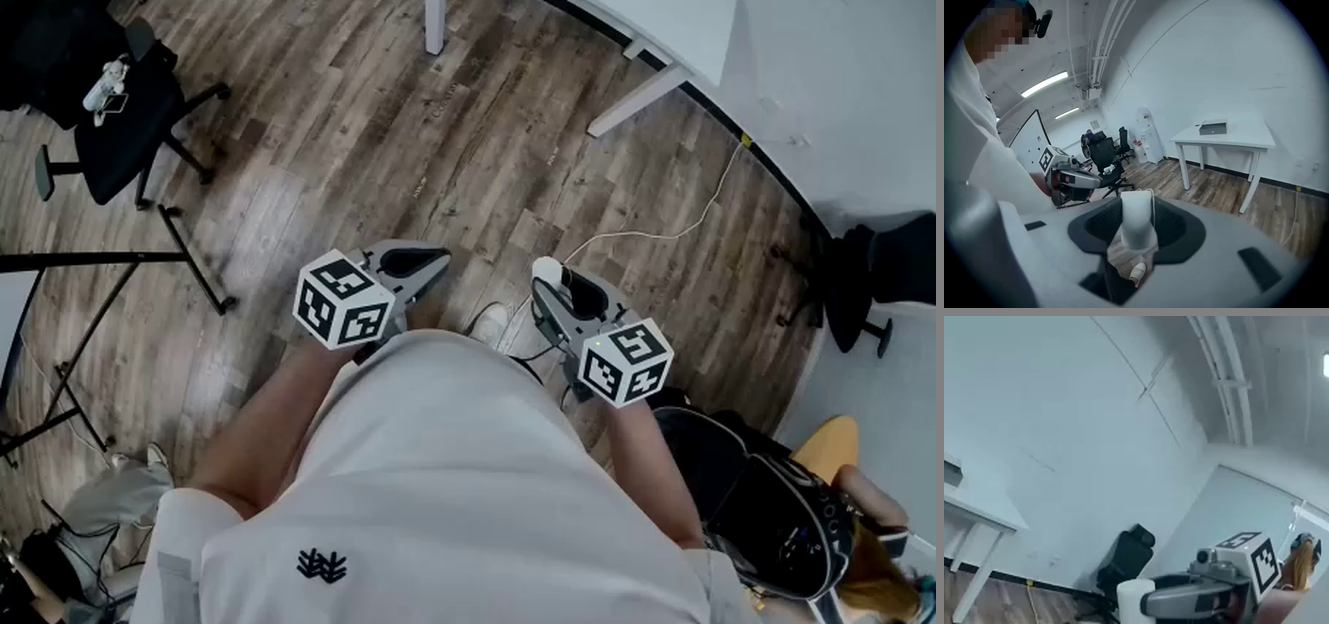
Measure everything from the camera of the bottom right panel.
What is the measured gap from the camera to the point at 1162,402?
212.0 centimetres

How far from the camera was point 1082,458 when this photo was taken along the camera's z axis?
1.589 meters

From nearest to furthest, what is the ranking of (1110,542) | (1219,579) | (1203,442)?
(1219,579) → (1110,542) → (1203,442)

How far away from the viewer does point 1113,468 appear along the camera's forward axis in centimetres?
186.1

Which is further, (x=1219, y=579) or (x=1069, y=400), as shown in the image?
(x=1069, y=400)

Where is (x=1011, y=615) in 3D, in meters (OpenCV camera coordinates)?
(-0.827, 1.006, 0.954)

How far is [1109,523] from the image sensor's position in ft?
6.684

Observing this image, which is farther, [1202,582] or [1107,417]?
[1107,417]

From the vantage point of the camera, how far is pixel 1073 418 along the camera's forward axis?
56.84 inches

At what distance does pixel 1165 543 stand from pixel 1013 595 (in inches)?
75.28

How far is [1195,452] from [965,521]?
9.021ft

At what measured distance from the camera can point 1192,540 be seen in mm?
2390

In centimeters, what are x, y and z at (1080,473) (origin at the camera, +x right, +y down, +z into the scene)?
(-44.6, 1.6, 160.1)

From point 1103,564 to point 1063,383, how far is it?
76.57 inches

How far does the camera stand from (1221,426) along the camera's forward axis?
122.65 inches

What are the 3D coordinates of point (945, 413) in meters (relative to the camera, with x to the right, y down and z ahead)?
(-0.991, -0.398, 0.807)

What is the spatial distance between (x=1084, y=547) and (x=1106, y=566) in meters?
0.371

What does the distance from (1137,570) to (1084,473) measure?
1.366m

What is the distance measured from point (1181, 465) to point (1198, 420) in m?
0.610

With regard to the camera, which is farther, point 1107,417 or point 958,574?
point 1107,417

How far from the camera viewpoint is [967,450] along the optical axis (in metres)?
0.931

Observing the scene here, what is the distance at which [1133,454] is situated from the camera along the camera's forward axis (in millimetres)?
2002

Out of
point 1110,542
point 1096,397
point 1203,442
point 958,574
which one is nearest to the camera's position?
point 958,574
